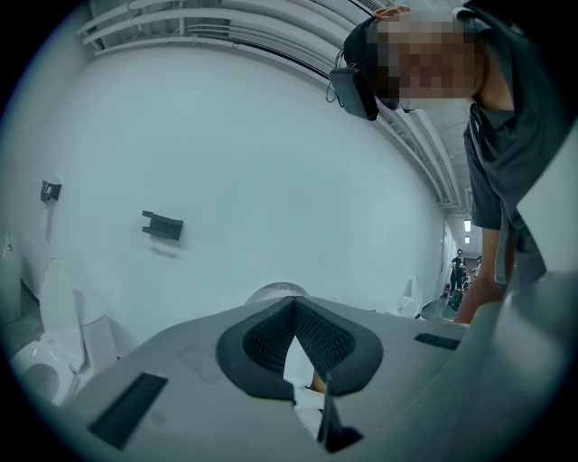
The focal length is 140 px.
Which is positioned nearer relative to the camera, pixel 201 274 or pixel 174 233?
pixel 174 233

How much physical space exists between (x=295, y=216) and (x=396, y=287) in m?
1.413

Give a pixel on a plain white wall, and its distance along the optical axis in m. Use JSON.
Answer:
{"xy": [271, 162], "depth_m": 0.706}

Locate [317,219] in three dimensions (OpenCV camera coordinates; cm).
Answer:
(16.2, -6.5, 81.0)

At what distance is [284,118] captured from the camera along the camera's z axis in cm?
73.3

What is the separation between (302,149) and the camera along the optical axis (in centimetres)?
77.9

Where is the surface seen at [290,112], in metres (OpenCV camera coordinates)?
(-0.002, -0.801, 0.751)

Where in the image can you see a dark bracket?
(162, 226)

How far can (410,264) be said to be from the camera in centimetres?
135.1

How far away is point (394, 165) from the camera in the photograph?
4.026ft

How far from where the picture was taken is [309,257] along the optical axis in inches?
30.89

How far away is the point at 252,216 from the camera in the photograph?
26.31 inches

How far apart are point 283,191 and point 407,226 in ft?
5.049

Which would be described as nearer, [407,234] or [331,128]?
[331,128]

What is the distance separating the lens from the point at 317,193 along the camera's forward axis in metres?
0.814

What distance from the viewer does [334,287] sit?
85.4 centimetres

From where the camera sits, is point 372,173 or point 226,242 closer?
point 226,242

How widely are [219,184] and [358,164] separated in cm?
101.6

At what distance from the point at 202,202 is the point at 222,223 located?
14.0cm
